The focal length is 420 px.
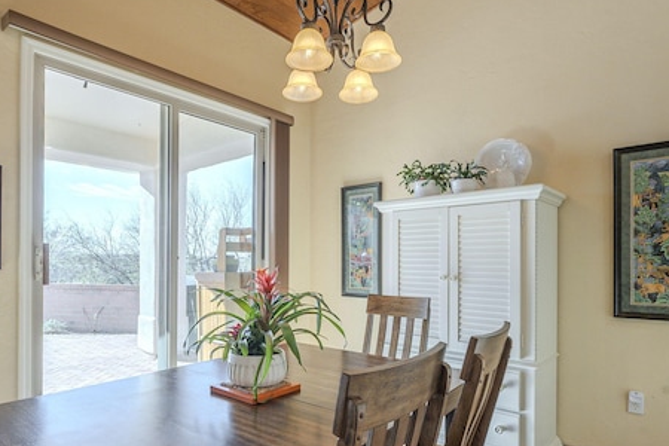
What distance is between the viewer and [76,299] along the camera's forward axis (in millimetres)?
2402

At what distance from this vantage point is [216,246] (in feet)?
10.6

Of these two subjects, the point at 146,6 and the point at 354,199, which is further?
the point at 354,199

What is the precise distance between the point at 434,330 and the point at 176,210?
6.32 ft

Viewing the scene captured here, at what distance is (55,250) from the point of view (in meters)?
2.31

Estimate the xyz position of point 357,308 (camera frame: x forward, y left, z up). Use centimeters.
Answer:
(353, -19, -73)

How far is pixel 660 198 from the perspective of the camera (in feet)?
7.74

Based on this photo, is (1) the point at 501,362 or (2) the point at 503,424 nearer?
(1) the point at 501,362

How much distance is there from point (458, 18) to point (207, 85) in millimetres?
1882

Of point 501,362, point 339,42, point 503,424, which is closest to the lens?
point 501,362

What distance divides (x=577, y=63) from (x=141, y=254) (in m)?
3.01

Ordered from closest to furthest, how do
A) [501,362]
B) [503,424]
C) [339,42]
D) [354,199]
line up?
[501,362] < [339,42] < [503,424] < [354,199]

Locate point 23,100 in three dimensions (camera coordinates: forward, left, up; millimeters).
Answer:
(2176, 1612, 628)

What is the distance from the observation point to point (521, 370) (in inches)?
92.3

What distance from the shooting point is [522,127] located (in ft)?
9.46

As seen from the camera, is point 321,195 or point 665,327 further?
point 321,195

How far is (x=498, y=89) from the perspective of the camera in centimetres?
300

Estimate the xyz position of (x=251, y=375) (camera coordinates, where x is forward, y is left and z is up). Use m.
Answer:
(1.39, 0.28, -0.52)

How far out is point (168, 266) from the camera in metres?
2.85

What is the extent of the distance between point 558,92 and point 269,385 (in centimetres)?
252

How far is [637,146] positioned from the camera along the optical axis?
2.47m

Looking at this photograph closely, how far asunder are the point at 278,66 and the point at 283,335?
289cm

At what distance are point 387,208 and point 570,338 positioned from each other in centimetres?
140
